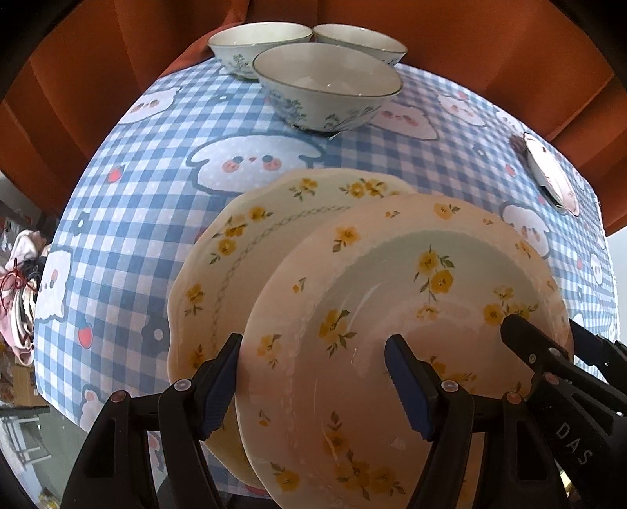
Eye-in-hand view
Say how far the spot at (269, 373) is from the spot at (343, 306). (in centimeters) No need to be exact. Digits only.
5

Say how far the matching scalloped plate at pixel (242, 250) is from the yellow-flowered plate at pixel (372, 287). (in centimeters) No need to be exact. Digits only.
8

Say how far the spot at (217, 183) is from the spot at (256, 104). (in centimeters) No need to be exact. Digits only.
12

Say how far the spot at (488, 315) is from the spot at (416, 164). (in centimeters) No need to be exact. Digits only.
16

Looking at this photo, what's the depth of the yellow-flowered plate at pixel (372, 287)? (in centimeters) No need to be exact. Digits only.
12

